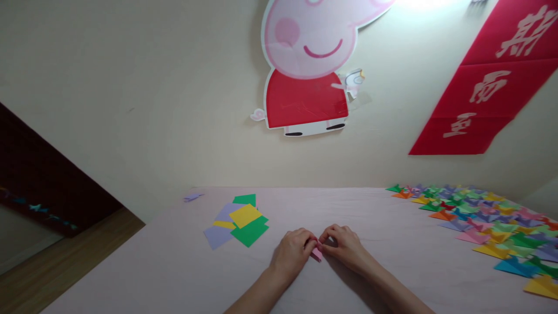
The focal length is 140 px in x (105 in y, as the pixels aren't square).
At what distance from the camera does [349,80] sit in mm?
343

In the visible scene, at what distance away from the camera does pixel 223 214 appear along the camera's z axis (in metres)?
0.476

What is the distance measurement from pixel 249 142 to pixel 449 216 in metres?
0.698

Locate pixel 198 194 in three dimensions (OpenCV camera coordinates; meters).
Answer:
(-0.348, 0.204, 0.593)

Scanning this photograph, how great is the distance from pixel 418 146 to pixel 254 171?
1.926 ft

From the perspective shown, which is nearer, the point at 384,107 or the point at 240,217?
the point at 384,107

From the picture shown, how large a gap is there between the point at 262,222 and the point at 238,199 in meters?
0.175

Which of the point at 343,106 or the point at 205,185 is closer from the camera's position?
the point at 343,106

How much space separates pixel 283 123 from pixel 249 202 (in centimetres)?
40.5

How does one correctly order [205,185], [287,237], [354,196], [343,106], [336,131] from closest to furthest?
[287,237]
[343,106]
[336,131]
[354,196]
[205,185]

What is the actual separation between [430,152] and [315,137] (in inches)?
15.87

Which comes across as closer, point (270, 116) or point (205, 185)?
point (270, 116)

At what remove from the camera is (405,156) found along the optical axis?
1.580 feet

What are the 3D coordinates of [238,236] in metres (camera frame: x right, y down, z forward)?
(-0.115, 0.295, 0.394)

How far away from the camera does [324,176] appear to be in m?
0.552

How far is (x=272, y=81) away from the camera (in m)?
0.359

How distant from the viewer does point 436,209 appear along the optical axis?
45.1 centimetres

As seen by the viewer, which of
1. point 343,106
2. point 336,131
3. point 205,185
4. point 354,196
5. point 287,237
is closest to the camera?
point 287,237

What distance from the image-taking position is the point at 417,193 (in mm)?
521

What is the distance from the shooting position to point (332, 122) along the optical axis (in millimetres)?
413

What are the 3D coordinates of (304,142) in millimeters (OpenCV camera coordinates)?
(88, -73, 464)

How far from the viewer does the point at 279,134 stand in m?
0.452

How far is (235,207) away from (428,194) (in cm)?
71.9
